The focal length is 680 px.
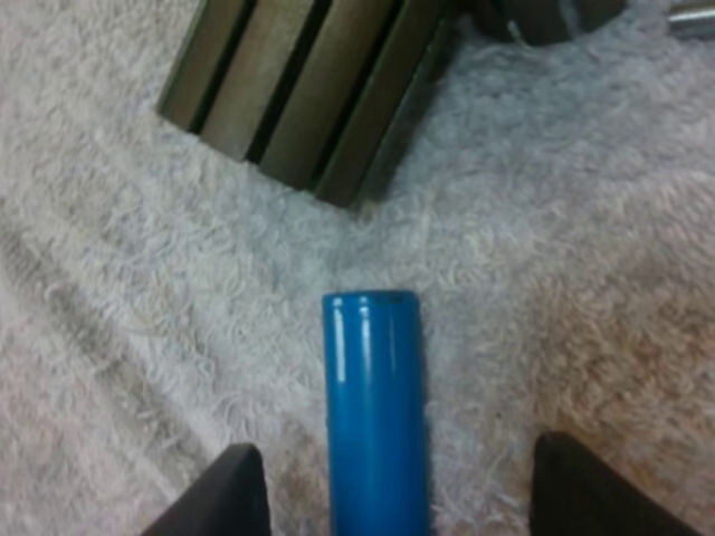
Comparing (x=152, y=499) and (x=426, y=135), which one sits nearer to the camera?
(x=426, y=135)

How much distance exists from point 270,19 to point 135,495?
0.366ft

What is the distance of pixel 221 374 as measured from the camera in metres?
0.150

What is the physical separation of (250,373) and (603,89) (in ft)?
0.293

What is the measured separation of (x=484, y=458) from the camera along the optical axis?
0.414ft

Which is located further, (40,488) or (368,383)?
(40,488)

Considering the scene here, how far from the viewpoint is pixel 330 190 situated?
11.4cm

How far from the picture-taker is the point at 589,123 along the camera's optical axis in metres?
0.120

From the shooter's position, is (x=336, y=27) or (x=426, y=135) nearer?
(x=336, y=27)

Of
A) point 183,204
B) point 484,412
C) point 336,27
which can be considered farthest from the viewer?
point 183,204

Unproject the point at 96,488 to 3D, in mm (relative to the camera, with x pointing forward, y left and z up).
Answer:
(163, 65, -49)

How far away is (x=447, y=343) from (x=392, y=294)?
15 mm

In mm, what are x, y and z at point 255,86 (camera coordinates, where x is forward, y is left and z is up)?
(107, 18, 30)

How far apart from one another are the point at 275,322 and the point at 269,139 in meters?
0.048

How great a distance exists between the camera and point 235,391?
148 mm

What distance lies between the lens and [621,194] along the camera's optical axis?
117mm

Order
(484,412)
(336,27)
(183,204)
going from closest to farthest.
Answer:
(336,27)
(484,412)
(183,204)

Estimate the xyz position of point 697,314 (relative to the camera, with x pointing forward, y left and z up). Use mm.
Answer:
(112, -53, -5)

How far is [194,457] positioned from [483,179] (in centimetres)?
8.7

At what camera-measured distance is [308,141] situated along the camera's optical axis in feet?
0.354

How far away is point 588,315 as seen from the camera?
11.9cm

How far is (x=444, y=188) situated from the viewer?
130mm

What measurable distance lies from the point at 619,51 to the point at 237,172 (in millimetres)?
80
